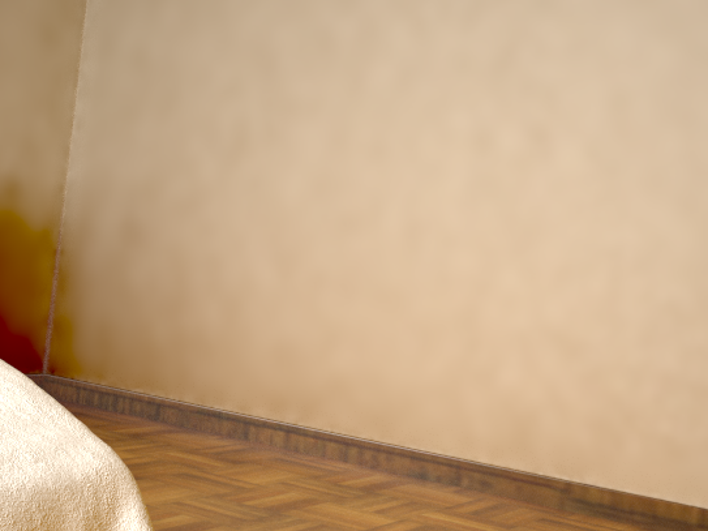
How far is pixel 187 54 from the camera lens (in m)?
4.84

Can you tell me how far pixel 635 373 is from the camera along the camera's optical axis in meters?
3.76

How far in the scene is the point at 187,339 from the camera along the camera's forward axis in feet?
15.6

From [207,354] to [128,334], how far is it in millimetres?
446

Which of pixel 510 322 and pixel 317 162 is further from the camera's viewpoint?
pixel 317 162

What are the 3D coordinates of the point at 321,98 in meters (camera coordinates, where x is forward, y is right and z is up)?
(4.46, -0.13, 0.65)

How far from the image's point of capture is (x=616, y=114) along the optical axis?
12.5 ft

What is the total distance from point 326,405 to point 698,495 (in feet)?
4.59

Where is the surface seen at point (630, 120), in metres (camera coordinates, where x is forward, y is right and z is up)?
(3.80, 0.91, 0.48)

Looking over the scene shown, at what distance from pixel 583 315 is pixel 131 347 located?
2.03 metres

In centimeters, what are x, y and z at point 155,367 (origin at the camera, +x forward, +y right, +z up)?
(485, -83, -42)

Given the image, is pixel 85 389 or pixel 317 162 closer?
pixel 317 162

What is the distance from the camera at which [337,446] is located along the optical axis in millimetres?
4343

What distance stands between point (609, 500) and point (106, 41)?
2926 mm

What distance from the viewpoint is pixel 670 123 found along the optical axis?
3725 mm

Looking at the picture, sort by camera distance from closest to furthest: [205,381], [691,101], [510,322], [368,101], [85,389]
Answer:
[691,101] < [510,322] < [368,101] < [205,381] < [85,389]

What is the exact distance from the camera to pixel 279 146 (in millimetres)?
4556

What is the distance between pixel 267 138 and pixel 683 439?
1.96 m

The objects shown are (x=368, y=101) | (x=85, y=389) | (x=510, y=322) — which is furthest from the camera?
(x=85, y=389)

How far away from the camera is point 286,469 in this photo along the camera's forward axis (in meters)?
4.07

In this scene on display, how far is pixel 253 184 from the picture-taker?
182 inches

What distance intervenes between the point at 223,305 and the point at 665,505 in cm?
189

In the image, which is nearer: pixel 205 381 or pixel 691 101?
pixel 691 101
